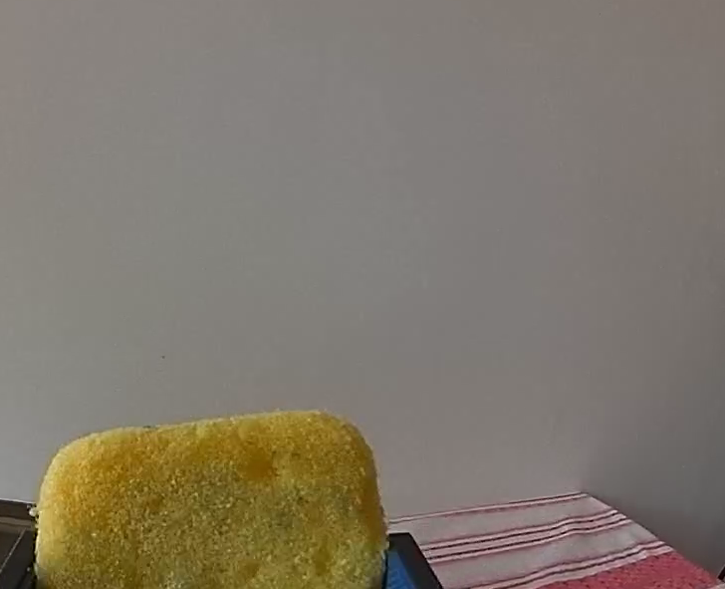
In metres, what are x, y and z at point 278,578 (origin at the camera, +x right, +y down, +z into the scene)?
(-0.013, 0.048, 0.095)

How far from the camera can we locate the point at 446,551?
1.161 ft

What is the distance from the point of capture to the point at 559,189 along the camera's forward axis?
1.558ft

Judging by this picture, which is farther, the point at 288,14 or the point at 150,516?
the point at 288,14

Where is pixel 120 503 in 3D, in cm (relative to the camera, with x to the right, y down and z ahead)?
(-3.9, 3.4, 9.1)

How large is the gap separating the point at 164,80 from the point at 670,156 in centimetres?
46.1

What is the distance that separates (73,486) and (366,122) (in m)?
0.343

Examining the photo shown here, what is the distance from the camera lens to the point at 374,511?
0.348ft

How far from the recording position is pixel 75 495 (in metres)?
0.089

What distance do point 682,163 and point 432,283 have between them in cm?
32.5

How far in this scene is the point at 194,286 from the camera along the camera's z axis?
35.8cm

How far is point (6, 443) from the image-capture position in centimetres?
31.4

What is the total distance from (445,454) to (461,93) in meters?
0.265

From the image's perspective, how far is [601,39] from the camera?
18.92 inches

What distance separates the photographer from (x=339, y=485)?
103mm

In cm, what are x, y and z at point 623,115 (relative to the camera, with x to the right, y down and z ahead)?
(24.0, -16.3, 50.1)

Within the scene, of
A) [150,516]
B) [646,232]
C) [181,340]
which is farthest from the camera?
[646,232]

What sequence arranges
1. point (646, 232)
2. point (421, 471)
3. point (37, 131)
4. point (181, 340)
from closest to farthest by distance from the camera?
point (37, 131)
point (181, 340)
point (421, 471)
point (646, 232)

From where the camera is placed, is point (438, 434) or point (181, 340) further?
point (438, 434)

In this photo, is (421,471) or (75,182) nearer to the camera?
(75,182)

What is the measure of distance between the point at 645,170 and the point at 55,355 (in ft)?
1.671

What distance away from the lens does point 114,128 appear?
0.327m

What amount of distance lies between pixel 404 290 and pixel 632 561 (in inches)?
9.71
